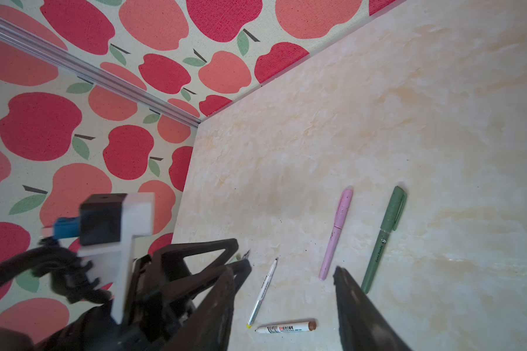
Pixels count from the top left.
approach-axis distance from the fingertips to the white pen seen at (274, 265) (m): 0.193
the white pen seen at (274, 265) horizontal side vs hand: left
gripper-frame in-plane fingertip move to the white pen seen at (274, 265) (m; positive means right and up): [-0.015, -0.236]
